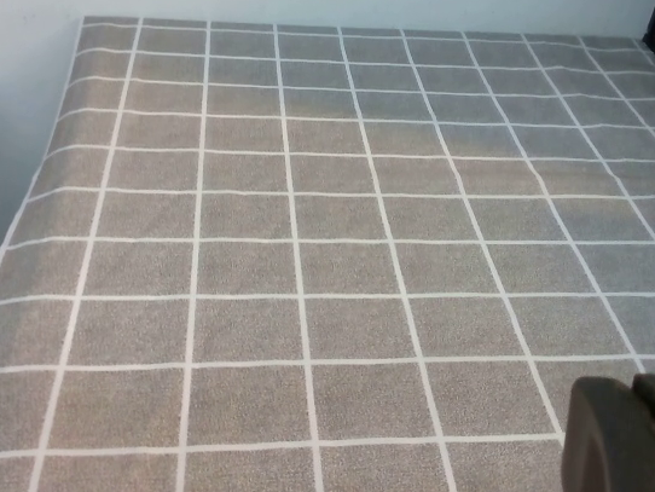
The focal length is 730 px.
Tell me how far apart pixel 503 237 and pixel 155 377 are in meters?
0.198

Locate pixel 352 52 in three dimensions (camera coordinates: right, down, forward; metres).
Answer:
(0.019, -0.146, 0.550)

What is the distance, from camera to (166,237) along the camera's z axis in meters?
0.371

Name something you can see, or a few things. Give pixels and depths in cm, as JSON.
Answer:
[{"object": "bare grid-cloth table", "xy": [322, 223], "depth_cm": 39.2}]

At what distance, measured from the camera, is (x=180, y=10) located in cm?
56.0

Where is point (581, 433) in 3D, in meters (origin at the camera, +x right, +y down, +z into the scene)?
(0.036, 0.027, 0.104)

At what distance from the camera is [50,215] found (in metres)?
0.376

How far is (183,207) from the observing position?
391 millimetres

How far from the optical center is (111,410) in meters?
0.289

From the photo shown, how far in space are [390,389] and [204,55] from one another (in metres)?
0.316

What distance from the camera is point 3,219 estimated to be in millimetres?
671

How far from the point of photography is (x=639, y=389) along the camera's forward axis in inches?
4.07

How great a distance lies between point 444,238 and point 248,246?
0.104 meters

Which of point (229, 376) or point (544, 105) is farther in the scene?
point (544, 105)

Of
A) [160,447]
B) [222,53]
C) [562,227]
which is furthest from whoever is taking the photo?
[222,53]

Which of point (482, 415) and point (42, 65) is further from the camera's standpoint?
point (42, 65)

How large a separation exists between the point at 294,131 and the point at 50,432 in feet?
0.801

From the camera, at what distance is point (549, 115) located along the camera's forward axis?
1.642ft
